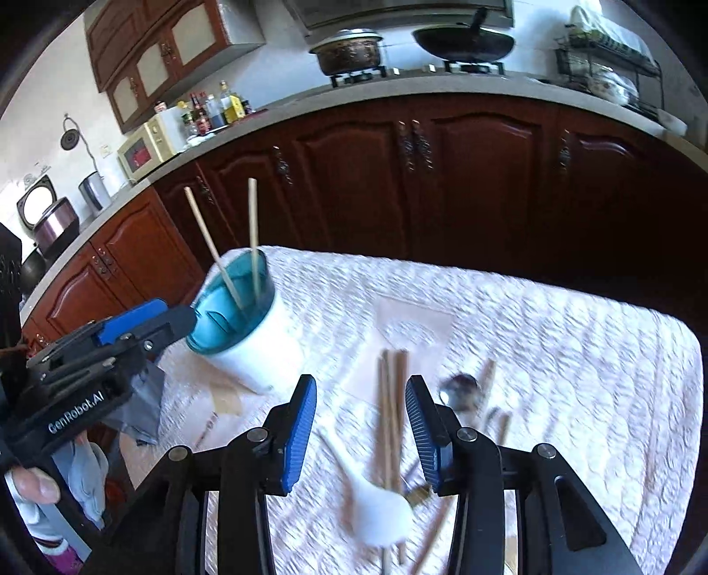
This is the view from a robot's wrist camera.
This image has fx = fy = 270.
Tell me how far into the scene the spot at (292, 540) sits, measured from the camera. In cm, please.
Maybe 19.4 cm.

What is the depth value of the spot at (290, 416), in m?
Depth: 0.092 m.

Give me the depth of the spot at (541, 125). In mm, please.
Depth: 440 mm.

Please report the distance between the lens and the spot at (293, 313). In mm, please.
It's roughly 391 mm from the lens.

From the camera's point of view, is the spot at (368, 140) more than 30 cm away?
yes

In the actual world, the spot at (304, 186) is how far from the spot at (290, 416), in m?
Just about 0.865 m.

